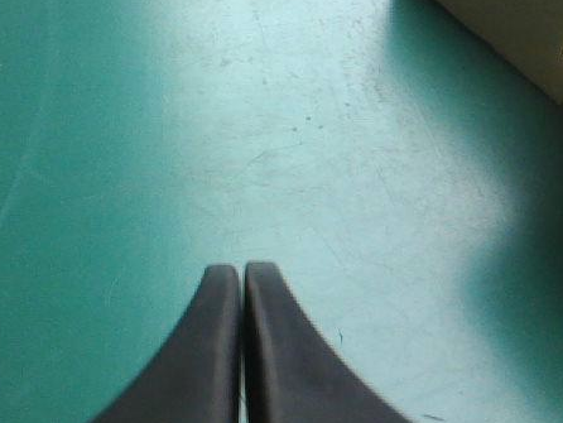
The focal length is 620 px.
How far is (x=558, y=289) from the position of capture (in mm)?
324

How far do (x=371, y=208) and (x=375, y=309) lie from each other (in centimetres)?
5.9

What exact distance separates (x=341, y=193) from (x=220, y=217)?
0.068 m

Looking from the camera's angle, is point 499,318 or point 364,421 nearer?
point 364,421

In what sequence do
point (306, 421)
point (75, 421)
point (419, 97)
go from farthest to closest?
point (419, 97), point (75, 421), point (306, 421)

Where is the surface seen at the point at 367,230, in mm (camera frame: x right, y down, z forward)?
(45, 9, 333)

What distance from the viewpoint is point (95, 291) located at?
29.7 centimetres

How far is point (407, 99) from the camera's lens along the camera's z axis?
0.395 m

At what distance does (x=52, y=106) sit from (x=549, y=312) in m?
0.288

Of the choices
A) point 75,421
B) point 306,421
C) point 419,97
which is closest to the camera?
point 306,421

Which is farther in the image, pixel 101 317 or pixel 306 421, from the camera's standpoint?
pixel 101 317

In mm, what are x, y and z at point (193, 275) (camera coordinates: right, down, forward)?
(-43, 31, 307)

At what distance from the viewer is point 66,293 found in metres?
0.295

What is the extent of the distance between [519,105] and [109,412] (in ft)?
1.241

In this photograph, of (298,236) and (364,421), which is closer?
(364,421)

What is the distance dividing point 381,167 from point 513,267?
0.084 metres

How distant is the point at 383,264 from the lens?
32.2 centimetres

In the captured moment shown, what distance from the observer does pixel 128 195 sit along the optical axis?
33.0 centimetres

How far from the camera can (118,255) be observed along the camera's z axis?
0.309 meters

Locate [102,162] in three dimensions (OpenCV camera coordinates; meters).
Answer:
(-0.099, -0.027, 0.341)

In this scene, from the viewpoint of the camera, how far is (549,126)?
39.1 centimetres

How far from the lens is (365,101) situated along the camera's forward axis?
0.389m

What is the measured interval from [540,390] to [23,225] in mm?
254
